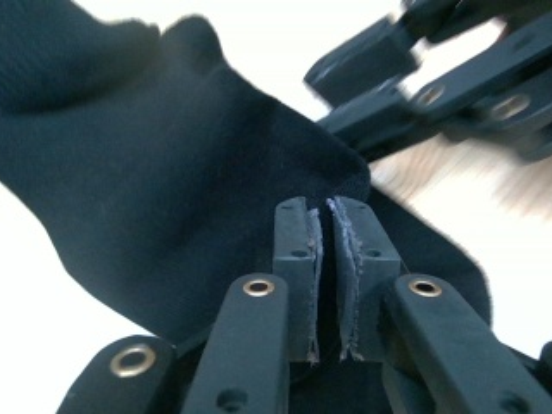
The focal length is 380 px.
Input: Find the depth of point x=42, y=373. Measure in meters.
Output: about 0.12 meters
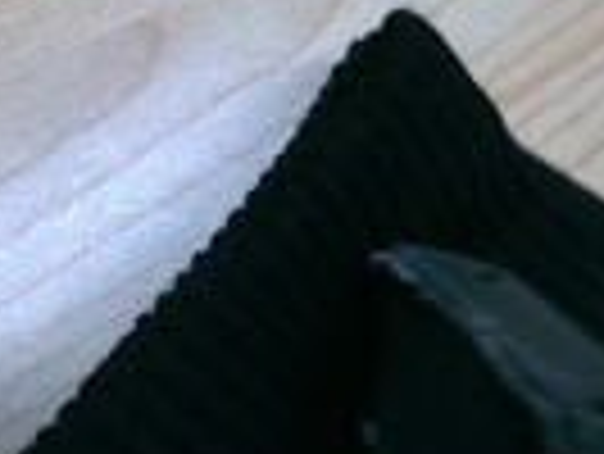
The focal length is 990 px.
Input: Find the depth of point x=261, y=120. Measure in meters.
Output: about 0.13 meters
